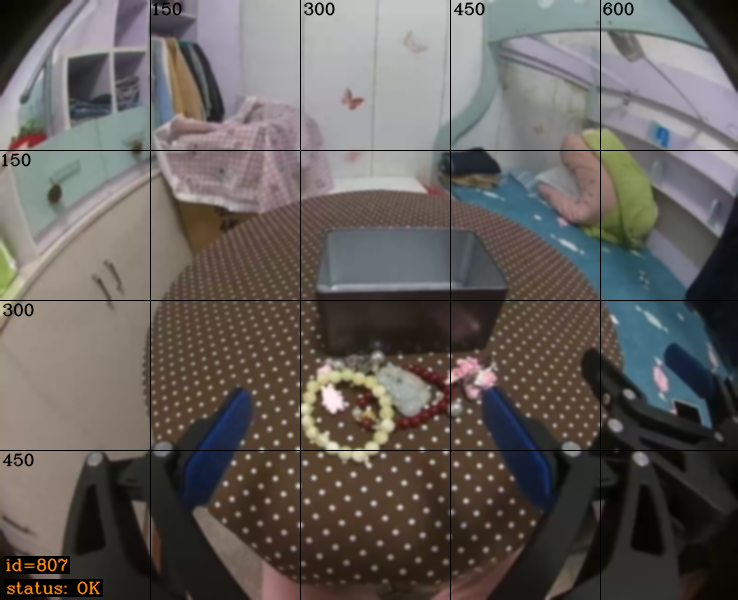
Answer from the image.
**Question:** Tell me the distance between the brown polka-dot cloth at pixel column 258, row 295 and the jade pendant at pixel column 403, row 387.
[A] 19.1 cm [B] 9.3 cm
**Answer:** A

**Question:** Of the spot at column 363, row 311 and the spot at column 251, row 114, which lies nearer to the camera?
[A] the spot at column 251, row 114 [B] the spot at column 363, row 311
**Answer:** B

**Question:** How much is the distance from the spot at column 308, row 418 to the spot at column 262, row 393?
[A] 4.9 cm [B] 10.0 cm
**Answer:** A

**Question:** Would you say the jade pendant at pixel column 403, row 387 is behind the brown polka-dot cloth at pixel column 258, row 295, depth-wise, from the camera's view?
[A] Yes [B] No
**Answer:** B

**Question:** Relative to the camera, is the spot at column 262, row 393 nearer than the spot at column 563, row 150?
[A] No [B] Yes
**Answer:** B

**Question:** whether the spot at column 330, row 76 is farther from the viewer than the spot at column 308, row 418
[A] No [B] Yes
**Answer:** B

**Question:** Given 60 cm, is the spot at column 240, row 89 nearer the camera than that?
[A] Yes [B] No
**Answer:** B

